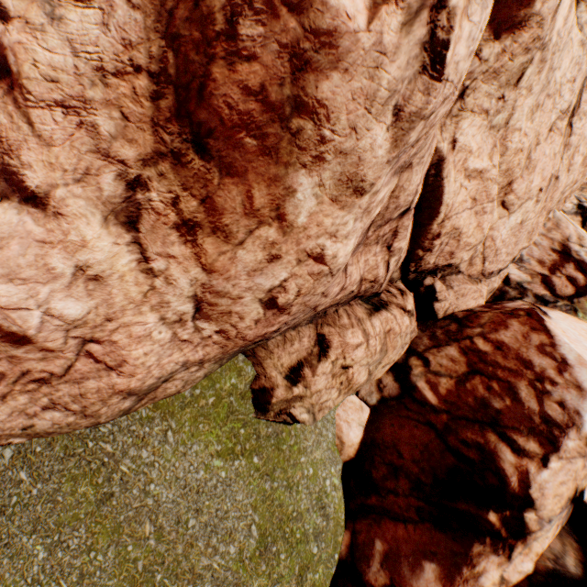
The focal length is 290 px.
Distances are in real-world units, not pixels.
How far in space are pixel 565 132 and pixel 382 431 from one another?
20.3ft

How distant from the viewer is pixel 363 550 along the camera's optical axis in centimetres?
411

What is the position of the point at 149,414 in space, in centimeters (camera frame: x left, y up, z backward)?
(171, -143, -348)

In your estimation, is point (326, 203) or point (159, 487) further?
point (159, 487)

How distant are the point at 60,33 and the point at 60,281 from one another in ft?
5.41

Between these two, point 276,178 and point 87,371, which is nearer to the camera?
point 276,178

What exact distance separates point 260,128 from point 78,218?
1.50m

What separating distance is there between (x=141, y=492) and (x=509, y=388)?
506 cm

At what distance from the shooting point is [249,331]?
3289mm

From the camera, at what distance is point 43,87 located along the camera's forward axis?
187 centimetres

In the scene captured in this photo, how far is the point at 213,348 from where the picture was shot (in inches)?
131

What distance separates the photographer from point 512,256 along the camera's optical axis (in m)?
6.35

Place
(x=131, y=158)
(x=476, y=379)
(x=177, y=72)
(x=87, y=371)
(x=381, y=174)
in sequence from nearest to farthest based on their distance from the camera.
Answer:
(x=177, y=72) < (x=131, y=158) < (x=381, y=174) < (x=87, y=371) < (x=476, y=379)

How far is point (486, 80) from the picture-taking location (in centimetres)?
369

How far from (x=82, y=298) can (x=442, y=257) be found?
4.98m

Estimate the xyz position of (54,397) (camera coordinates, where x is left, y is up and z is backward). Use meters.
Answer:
(2.48, -1.08, -3.04)

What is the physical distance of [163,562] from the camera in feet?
11.0

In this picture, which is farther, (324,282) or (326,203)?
(324,282)

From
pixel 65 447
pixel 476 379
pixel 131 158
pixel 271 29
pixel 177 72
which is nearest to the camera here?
pixel 271 29

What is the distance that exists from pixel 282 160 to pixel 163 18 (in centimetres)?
108

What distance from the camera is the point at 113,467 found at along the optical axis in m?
3.34

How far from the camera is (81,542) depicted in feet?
10.4

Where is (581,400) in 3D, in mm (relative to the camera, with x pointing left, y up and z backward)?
(-3918, -1451, -3986)
